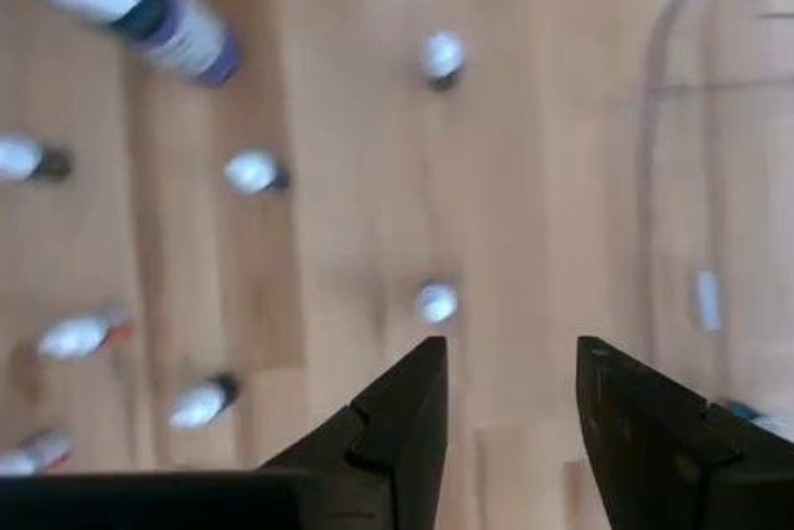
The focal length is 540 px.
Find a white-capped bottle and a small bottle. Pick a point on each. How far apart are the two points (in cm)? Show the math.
White-capped bottle: at (202, 403), depth ≈ 25.3 cm
Small bottle: at (7, 157), depth ≈ 24.5 cm
Gap in the image plane ≈ 14.5 cm
Depth gap = 25.3 - 24.5 = 0.8 cm
Straight-line distance = √(gap in the image plane² + depth gap²) = √(14.5² + 0.8²) = 14.5 cm
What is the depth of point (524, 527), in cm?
29.4
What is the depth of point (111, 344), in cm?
28.6
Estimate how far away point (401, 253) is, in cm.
28.8
